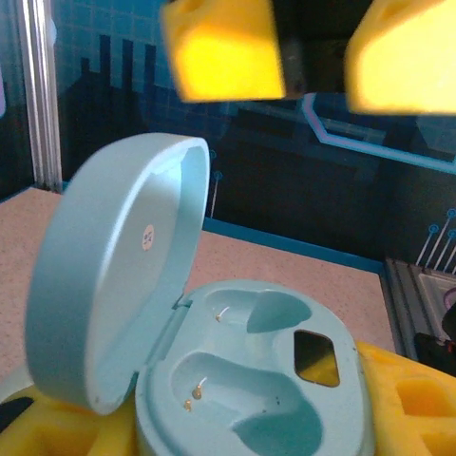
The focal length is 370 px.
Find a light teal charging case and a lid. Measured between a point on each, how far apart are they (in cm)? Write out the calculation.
Light teal charging case: pixel (205, 355), depth: about 6.6 cm
Lid: pixel (121, 222), depth: about 4.3 cm
Offset across the image: about 2.5 cm
Depth offset = 6.6 - 4.3 = 2.3 cm
Straight-line distance = sqrt(offset across the image^2 + depth offset^2) = sqrt(2.5^2 + 2.3^2) = 3.4 cm
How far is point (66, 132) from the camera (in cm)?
74.8
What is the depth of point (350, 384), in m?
0.064
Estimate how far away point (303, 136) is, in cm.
66.3
